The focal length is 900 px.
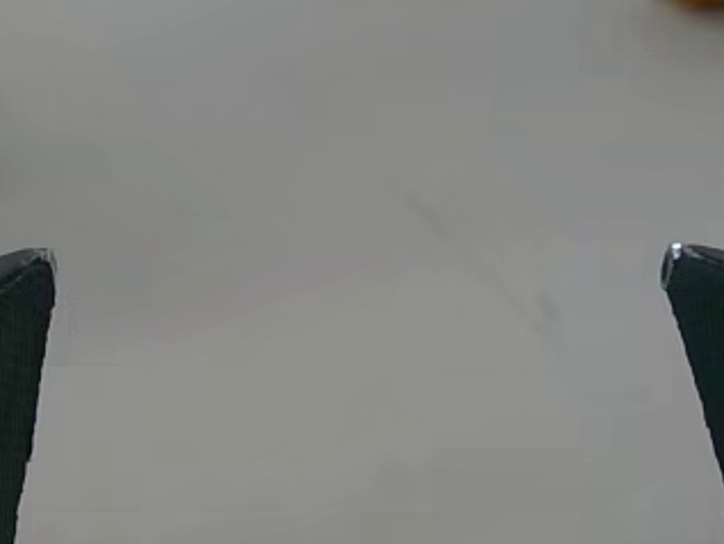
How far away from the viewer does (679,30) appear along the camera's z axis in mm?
432

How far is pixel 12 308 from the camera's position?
8.4 cm

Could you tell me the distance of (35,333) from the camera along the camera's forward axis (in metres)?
0.09

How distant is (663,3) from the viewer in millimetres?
452

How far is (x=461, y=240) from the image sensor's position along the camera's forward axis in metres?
0.31

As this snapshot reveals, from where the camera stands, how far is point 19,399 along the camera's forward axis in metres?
0.09

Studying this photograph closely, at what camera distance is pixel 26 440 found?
90 mm

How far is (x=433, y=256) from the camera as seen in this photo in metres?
0.30
